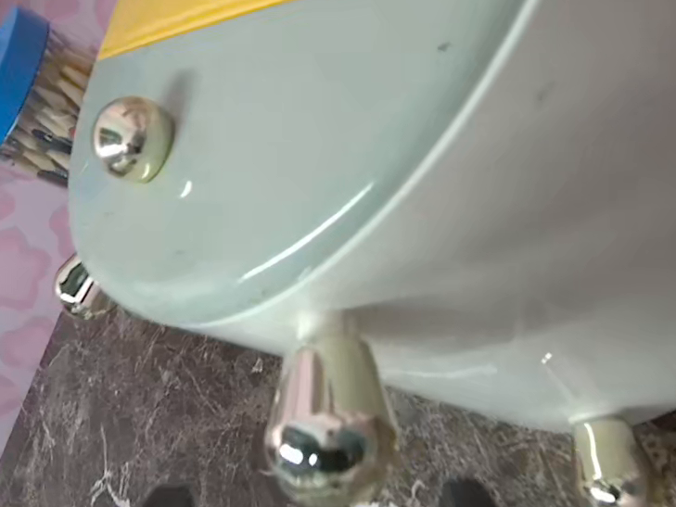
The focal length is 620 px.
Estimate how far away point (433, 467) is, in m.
0.273
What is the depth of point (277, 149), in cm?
12.3
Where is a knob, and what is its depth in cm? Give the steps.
Pixel: (321, 374)
Edge pixels: (265, 441), (388, 404)
Apparent span = √((388 − 265)² + (441 − 404)²) = 128 px
Actual span ≈ 2.1 cm
Depth = focal length × actual span ÷ apparent span = 620 × 2.1 ÷ 128 = 10.2 cm
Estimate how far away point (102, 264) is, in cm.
16.5
